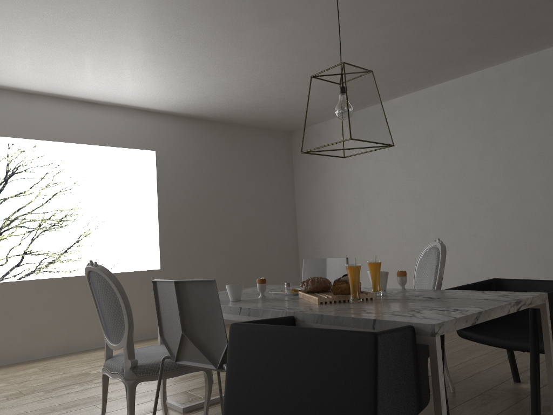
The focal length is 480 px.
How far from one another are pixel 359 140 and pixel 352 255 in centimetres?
375

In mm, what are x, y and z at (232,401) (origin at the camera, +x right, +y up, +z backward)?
(-143, -631, -1560)

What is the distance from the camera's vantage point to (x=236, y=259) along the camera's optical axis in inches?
224

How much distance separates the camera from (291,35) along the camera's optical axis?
3502 millimetres

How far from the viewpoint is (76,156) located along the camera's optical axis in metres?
4.99

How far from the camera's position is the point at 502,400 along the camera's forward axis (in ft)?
7.95

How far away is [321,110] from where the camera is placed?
551 centimetres

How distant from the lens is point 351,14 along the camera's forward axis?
3244 mm

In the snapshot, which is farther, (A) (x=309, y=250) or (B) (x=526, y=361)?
(A) (x=309, y=250)

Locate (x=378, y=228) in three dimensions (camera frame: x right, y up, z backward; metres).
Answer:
(1.15, -0.24, -5.37)

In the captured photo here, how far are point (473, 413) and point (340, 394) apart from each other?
129 centimetres

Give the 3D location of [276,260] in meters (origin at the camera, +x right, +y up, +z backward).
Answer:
(0.00, -0.67, -6.08)

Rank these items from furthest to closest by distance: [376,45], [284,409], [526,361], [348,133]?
[348,133] → [376,45] → [526,361] → [284,409]

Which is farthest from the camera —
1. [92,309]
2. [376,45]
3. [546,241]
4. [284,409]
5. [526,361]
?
[92,309]

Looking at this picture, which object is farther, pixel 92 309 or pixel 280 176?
pixel 280 176

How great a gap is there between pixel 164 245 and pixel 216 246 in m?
0.65

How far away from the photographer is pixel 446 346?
145 inches

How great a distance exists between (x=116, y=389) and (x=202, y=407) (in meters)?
0.78

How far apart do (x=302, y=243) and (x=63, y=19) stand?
158 inches

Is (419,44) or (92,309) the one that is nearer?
(419,44)

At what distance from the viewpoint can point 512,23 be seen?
353cm

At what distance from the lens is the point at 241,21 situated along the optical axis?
324 cm

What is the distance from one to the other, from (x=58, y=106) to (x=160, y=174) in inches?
46.6
